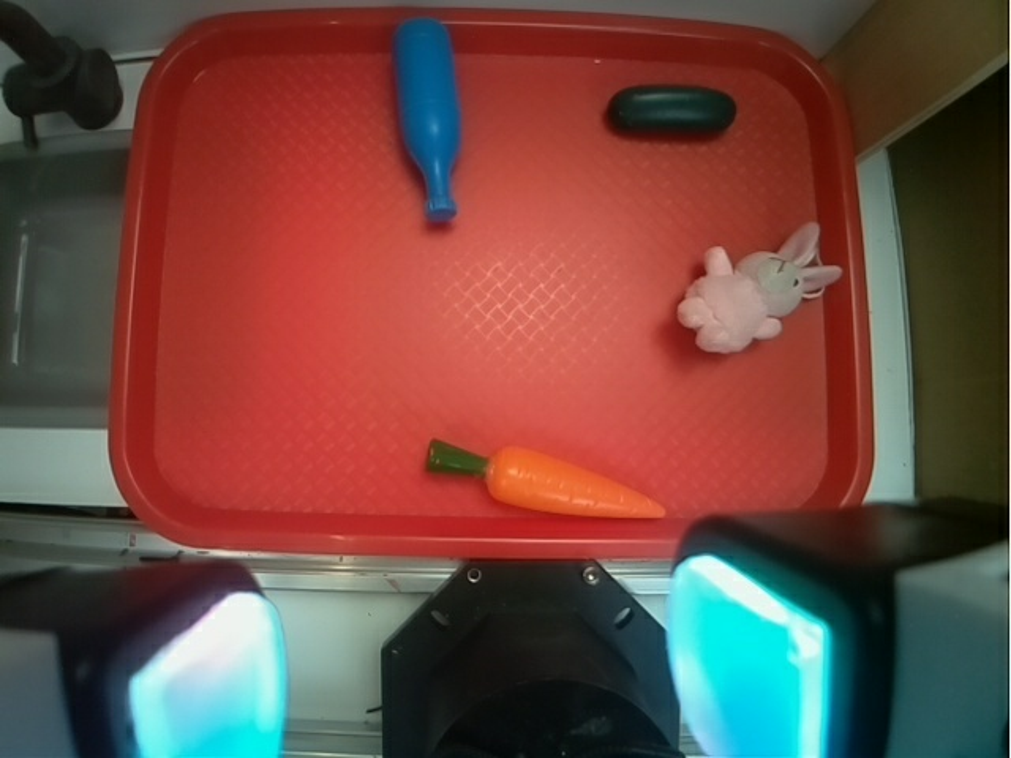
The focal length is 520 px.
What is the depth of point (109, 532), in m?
0.28
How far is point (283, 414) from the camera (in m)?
0.28
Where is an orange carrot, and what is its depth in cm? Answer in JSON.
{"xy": [561, 480], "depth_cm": 26.5}
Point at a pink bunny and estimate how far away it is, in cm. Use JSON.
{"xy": [744, 296], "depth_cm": 25.6}
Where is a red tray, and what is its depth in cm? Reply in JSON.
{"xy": [157, 316], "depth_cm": 28.4}
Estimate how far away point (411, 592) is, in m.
0.28
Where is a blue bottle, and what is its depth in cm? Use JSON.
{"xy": [428, 108], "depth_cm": 27.3}
